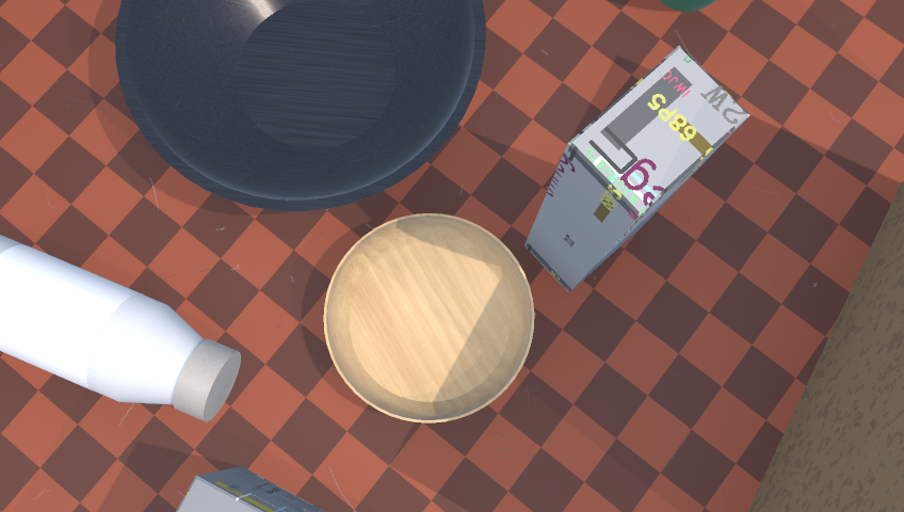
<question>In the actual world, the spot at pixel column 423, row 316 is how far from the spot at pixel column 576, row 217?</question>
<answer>10.4cm</answer>
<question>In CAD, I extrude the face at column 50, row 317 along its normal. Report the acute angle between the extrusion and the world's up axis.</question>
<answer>1 degree</answer>
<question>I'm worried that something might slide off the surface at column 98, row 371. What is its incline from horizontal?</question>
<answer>35 degrees</answer>
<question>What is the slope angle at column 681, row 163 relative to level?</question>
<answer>1 degree</answer>
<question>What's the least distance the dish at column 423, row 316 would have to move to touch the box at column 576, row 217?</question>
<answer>1.0cm</answer>
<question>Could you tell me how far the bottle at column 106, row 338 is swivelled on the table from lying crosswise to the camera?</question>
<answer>22 degrees</answer>
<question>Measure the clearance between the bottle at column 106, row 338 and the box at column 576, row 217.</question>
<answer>12.7cm</answer>
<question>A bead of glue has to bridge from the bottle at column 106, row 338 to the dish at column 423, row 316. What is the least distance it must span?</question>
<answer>3.5cm</answer>
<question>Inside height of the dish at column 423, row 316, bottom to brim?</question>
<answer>1.5cm</answer>
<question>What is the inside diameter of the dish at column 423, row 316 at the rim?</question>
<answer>8.4cm</answer>
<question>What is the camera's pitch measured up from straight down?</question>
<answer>11 degrees</answer>
